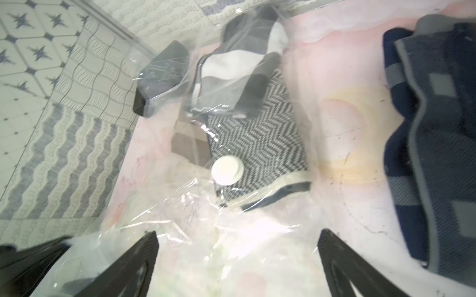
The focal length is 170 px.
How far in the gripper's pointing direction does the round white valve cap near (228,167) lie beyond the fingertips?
17.1 cm
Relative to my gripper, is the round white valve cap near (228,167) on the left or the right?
left
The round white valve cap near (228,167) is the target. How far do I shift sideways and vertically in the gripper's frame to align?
1.3 cm to the left; 6.7 cm down
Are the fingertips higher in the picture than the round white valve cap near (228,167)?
no
